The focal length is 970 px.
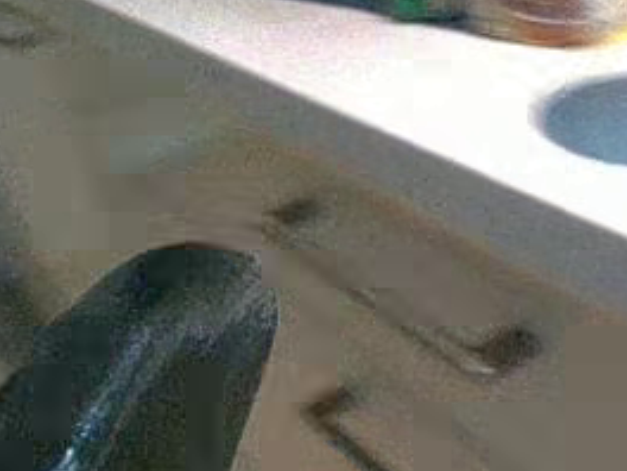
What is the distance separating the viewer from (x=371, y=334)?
0.491 metres

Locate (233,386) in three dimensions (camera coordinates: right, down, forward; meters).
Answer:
(-0.007, 0.014, 0.096)

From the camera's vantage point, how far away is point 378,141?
39.5 centimetres

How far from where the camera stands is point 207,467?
0.089 m

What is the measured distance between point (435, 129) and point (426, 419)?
16.6 centimetres

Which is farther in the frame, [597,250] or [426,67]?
[426,67]

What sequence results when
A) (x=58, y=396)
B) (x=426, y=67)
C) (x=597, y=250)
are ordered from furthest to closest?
(x=426, y=67) → (x=597, y=250) → (x=58, y=396)

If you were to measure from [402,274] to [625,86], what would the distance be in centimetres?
12.7

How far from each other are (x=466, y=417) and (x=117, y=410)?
382mm

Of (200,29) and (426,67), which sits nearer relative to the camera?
(426,67)

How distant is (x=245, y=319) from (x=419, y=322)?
13.59 inches

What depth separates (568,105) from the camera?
37.0cm

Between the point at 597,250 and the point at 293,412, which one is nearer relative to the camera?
the point at 597,250

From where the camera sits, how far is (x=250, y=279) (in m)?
0.099

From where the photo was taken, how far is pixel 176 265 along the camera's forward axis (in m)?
0.091

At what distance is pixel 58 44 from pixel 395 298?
455 mm

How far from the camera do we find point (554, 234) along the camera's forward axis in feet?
1.028

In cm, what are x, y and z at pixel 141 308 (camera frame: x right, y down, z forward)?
(-1.4, 0.6, 8.3)

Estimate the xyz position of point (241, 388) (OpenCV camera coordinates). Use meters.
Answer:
(-0.007, 0.015, 0.098)

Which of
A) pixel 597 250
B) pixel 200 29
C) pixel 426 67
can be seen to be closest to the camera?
pixel 597 250

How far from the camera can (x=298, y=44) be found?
1.643ft

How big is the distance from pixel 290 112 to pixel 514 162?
14.9cm

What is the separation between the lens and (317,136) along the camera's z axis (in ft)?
1.456
